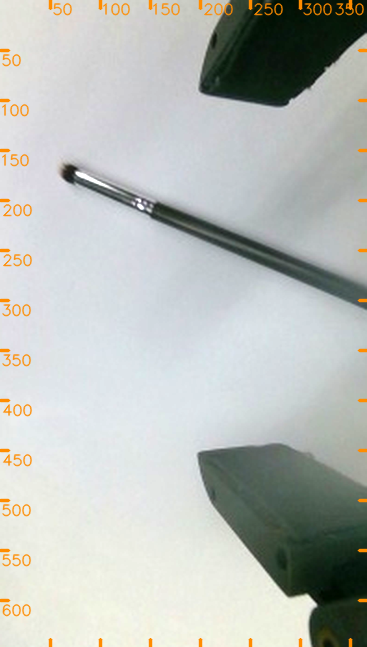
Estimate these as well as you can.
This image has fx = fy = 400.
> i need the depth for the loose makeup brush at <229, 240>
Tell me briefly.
Estimated at 15.7 centimeters.
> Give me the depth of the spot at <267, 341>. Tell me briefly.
It's about 16.2 centimeters away.
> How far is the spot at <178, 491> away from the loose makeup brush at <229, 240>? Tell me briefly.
It's about 11.6 centimeters.
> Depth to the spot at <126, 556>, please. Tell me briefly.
20.4 centimeters, roughly.
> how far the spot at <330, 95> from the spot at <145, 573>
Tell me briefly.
That's roughly 22.5 centimeters.
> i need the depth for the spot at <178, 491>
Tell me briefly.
I'd estimate 18.7 centimeters.
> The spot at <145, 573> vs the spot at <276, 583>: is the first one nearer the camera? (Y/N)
N
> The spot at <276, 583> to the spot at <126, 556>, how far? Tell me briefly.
Looks like 16.3 centimeters.
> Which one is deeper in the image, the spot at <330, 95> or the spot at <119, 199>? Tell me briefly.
Probably the spot at <119, 199>.
